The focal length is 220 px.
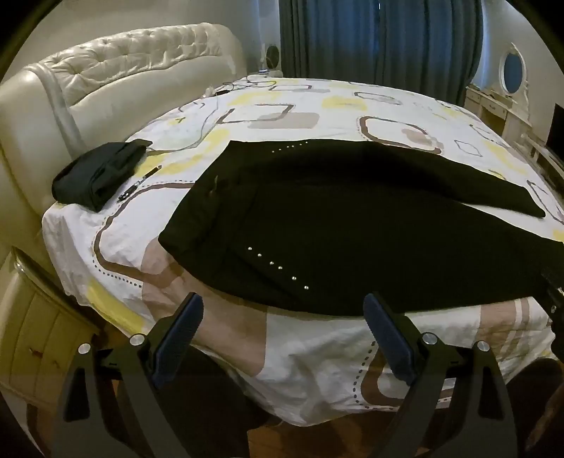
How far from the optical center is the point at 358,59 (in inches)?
78.76

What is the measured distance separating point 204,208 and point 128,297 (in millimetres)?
188

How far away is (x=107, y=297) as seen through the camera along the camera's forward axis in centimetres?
28.3

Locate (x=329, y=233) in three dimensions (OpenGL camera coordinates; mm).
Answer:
(53, 3, -250)

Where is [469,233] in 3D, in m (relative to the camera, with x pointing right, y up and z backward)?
(0.281, 0.004, -0.238)

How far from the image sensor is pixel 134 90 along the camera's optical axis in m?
0.59

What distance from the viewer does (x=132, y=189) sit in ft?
1.27

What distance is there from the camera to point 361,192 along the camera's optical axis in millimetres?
300

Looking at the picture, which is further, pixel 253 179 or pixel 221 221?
pixel 253 179

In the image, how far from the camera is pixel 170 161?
1.494 ft

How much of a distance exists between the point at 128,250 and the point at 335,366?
0.32 m

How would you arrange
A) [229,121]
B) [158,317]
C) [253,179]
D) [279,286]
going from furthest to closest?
[229,121], [253,179], [158,317], [279,286]

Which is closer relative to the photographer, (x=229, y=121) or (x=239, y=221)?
(x=239, y=221)

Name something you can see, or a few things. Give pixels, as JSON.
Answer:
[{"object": "folded black garment", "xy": [99, 173]}, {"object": "cream tufted headboard", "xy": [123, 67]}]

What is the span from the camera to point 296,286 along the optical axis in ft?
0.67

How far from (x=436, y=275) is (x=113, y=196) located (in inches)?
24.04

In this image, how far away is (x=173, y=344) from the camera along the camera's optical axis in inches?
2.86

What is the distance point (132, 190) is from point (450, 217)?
602 millimetres
